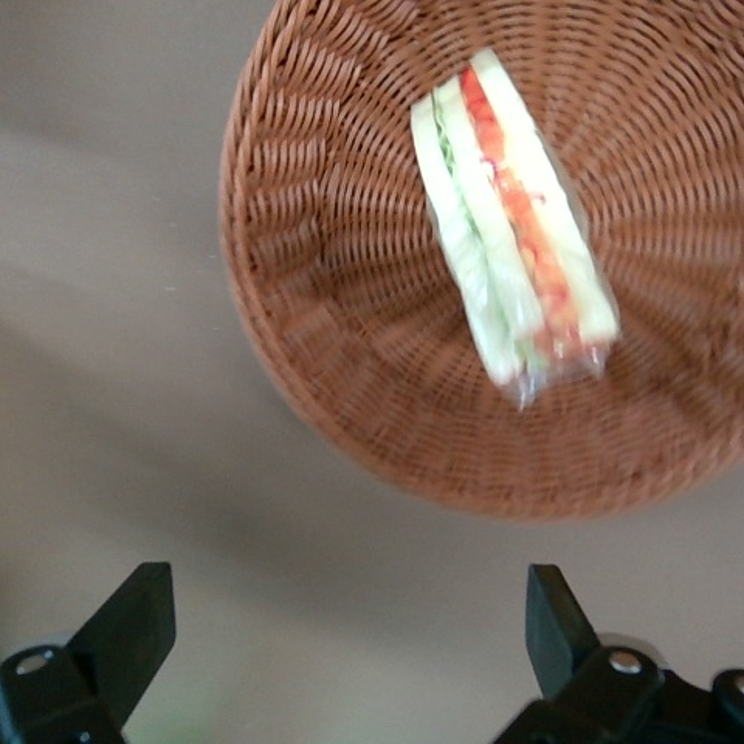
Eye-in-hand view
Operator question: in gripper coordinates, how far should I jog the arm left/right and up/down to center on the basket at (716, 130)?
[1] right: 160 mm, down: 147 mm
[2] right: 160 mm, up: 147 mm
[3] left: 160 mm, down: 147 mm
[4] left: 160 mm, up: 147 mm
2
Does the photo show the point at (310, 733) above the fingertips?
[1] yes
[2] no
2
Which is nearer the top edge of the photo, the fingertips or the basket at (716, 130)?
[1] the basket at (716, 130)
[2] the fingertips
1
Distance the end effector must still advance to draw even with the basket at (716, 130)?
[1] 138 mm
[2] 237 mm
1
